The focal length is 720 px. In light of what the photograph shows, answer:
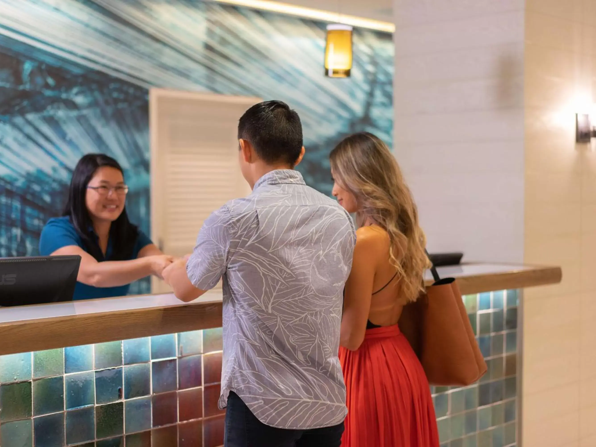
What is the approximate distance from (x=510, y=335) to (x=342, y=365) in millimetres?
1494

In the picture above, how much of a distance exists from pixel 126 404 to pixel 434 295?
3.38 feet

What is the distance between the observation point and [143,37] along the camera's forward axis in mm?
5416

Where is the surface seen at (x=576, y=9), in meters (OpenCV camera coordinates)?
(1.48, -1.14, 3.81)

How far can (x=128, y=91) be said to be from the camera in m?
5.32

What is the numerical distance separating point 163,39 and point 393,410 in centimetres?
405

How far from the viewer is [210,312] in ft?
7.05

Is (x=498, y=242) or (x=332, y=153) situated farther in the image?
(x=498, y=242)

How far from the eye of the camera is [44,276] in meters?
2.18

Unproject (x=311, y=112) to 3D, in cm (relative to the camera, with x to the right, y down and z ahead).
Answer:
(12, -98, 636)

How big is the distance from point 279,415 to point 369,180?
783mm

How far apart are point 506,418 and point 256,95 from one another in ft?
11.5

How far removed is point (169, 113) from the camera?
5610mm

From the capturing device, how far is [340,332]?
6.67 feet

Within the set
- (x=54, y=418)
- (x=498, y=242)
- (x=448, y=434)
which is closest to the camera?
(x=54, y=418)

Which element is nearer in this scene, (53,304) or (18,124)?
(53,304)

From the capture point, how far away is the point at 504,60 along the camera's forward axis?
144 inches

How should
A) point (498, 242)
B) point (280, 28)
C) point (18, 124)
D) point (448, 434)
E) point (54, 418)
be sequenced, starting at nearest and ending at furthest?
point (54, 418) < point (448, 434) < point (498, 242) < point (18, 124) < point (280, 28)

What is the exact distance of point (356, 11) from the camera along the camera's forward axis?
6.17 meters

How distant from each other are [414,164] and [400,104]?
0.36 meters

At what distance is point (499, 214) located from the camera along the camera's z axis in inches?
146

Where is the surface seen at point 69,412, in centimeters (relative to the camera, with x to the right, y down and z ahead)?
(-66, 55, 209)

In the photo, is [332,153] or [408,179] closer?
[332,153]
